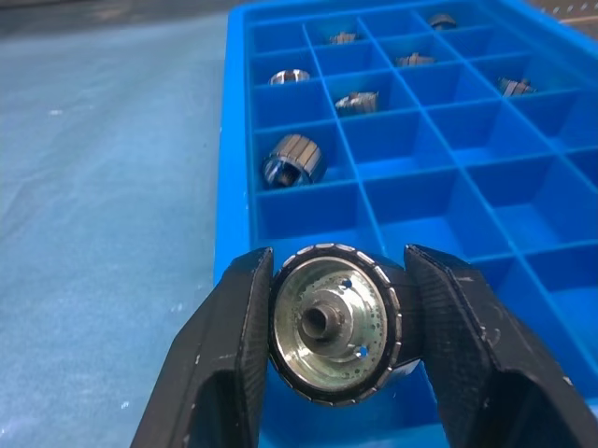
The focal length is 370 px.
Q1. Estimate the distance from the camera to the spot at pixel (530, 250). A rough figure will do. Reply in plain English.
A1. 6 inches, roughly.

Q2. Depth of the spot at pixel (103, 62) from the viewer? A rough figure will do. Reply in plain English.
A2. Close to 18 inches.

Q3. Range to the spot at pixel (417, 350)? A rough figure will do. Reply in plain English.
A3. It's about 3 inches away.

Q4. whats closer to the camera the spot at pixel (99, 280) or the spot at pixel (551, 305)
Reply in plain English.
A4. The spot at pixel (551, 305) is closer.

